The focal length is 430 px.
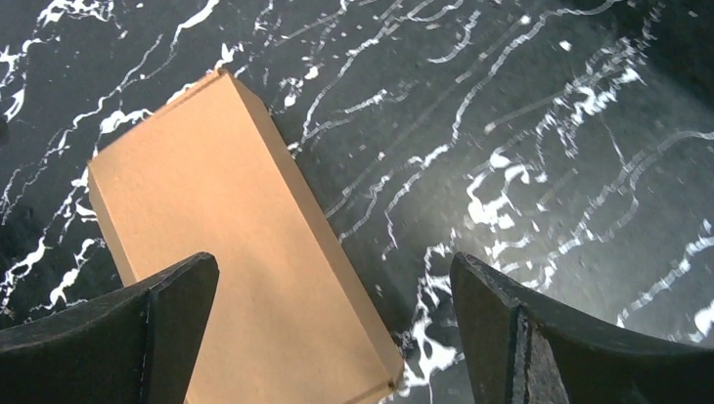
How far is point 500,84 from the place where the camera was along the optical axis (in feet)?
0.79

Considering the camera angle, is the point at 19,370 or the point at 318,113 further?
the point at 318,113

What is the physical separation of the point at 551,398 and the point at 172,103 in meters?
0.21

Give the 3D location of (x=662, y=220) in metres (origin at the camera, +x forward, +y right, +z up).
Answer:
(0.217, 0.157, -0.010)

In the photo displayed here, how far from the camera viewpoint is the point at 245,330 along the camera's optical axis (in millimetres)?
199

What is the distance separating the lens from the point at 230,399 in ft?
0.64

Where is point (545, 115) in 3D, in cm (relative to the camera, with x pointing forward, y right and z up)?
(23.5, 10.4, 4.7)

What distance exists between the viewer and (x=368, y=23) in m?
0.26

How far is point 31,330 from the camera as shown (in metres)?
0.08

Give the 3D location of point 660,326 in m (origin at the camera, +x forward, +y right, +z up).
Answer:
(0.211, 0.153, -0.062)

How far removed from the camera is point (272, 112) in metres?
0.27

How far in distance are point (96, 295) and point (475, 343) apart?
26.4cm

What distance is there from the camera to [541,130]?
23.4 cm

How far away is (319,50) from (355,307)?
0.532 ft

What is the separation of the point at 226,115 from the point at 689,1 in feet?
0.82

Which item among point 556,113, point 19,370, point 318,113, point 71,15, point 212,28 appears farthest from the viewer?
point 71,15

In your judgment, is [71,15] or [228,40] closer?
[228,40]

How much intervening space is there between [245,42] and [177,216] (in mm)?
131

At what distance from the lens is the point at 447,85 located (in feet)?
0.81

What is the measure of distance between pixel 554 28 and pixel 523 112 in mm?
51

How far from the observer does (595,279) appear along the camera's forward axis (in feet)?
0.72

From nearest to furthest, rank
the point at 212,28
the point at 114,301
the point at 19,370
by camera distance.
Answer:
the point at 19,370 < the point at 114,301 < the point at 212,28

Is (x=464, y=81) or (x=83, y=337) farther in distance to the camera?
(x=464, y=81)
